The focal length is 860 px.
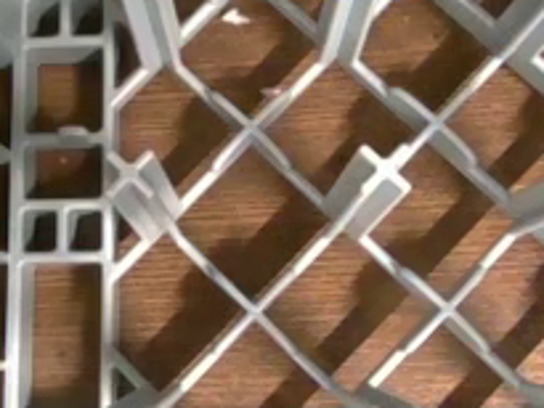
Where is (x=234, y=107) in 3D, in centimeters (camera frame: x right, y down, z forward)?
(-1.2, -3.1, 27.2)

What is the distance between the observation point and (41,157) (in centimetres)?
26.4

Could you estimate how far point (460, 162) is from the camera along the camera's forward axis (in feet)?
0.872

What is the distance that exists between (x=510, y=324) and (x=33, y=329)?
0.471 feet

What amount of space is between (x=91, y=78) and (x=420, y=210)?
0.110 metres

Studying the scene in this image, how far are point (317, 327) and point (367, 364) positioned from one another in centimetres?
1.8

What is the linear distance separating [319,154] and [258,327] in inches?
2.23

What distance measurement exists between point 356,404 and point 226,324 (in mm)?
44

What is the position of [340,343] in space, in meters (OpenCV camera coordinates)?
(0.020, 0.042, 0.263)

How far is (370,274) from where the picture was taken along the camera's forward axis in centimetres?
26.6

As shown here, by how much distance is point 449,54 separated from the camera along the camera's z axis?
0.917 feet

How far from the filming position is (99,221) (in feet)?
0.852

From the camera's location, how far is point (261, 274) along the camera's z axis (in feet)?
0.871

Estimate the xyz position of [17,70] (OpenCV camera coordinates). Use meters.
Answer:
(-0.080, -0.042, 0.261)

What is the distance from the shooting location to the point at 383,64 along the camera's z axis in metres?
0.278

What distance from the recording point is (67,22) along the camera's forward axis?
26.2 cm

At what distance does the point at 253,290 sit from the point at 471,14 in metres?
0.107

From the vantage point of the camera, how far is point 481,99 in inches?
10.90
